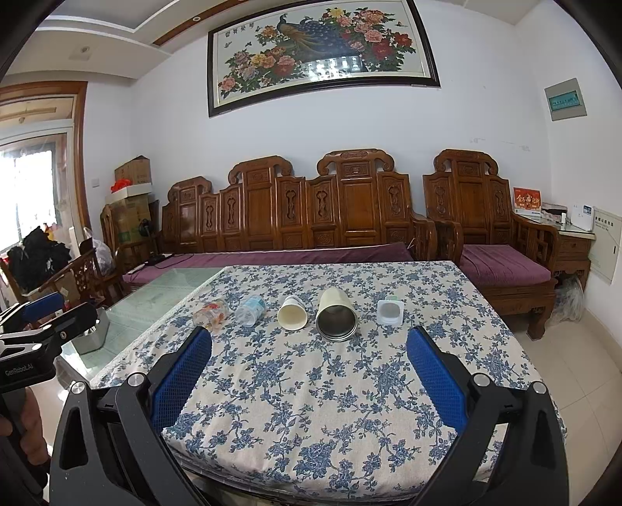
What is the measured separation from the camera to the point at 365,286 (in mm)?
747

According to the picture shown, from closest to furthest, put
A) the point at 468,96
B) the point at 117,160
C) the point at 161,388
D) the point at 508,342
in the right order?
the point at 161,388 < the point at 508,342 < the point at 468,96 < the point at 117,160

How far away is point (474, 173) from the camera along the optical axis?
1.28 m

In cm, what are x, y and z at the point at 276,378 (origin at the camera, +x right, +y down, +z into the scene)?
(-6.3, 22.1, 41.4)

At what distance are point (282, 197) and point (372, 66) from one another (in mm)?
1209

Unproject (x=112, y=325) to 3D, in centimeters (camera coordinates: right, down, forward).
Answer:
(-69.7, 22.2, 61.2)

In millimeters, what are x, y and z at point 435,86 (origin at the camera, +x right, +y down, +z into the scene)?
(889, -1246, 1181)

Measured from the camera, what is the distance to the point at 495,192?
4.114 ft

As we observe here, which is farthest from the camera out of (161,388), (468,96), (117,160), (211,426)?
(117,160)

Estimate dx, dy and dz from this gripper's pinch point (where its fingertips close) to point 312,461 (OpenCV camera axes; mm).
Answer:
(3, 237, 117)

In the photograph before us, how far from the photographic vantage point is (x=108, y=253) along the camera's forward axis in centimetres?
149.9

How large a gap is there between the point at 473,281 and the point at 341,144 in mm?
1202

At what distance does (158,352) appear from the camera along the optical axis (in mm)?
484

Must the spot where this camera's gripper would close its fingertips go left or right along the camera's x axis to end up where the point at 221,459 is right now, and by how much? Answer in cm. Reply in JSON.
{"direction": "left", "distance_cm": 13.2}

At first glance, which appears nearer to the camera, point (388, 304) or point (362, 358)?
point (362, 358)

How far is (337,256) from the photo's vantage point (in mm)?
1394

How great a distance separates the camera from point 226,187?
1800 mm

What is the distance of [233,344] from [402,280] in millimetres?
559

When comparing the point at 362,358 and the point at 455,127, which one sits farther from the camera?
the point at 455,127

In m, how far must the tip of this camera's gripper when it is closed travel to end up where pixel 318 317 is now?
0.37

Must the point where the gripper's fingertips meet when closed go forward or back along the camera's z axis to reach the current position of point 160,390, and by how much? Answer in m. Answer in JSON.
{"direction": "back", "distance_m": 0.065}

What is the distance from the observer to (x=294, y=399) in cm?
36.3

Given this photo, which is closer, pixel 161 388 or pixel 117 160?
pixel 161 388

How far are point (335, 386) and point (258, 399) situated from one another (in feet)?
0.45

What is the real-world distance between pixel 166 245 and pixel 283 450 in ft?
7.18

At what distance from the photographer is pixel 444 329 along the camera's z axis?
0.48 meters

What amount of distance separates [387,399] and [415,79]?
1845 mm
